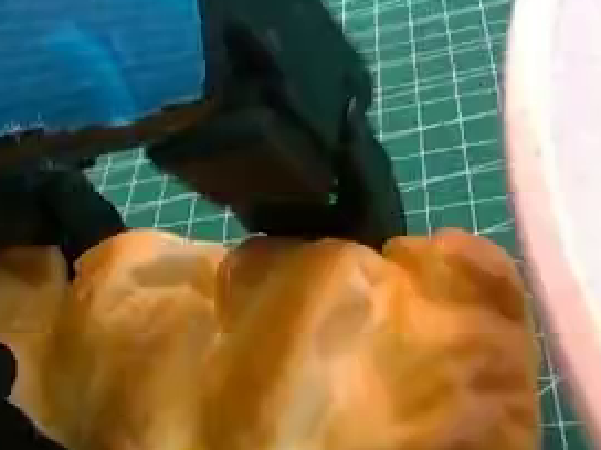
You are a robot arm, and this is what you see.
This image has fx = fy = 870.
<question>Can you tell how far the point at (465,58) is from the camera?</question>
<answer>I'd say 23.8cm.</answer>
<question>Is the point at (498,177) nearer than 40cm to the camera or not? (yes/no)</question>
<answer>Yes.</answer>
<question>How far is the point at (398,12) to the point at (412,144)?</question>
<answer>Close to 6.2cm.</answer>
